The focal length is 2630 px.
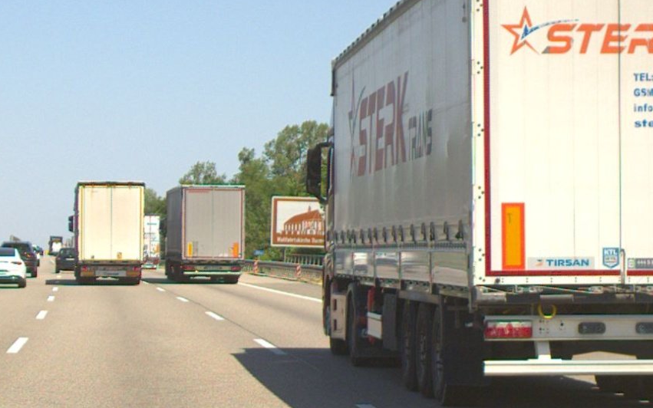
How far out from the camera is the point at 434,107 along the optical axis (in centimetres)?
2660

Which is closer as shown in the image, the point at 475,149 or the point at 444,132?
the point at 475,149

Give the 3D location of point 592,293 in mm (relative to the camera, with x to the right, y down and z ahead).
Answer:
(2112, 704, 21036)

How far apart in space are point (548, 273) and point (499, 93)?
66.7 inches

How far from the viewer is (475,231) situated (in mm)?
23499

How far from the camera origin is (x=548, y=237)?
21132 mm

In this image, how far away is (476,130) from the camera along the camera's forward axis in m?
23.4

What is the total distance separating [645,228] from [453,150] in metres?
4.22

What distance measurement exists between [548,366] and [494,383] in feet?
1.84

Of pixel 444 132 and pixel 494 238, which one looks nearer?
pixel 494 238

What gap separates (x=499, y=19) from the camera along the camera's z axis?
22.0 meters

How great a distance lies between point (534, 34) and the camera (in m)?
21.2

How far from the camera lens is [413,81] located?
94.0ft

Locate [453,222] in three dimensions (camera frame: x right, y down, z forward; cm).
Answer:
(120, 18, 2508)

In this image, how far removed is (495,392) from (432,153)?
4.10 m

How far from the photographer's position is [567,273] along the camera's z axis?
21.2 m

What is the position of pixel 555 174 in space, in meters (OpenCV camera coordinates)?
(1.85, -0.24, 21.39)

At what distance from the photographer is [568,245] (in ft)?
68.4

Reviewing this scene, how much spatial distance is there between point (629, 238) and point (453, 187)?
3.86 metres

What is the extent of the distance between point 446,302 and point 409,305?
4332 mm
